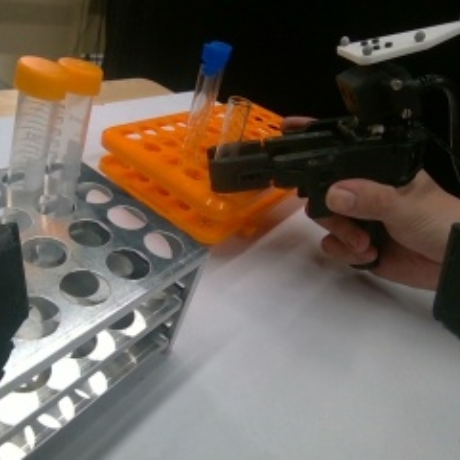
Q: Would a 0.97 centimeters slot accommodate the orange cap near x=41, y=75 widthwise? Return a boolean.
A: False
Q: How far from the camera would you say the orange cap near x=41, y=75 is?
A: 16.6 centimeters from the camera.
